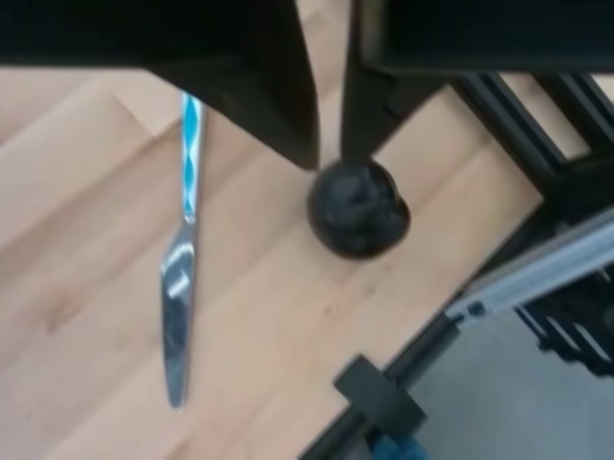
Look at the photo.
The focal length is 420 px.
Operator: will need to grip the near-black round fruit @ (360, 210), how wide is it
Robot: about 4.8 cm
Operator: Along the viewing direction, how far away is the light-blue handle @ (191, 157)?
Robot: about 23.5 cm
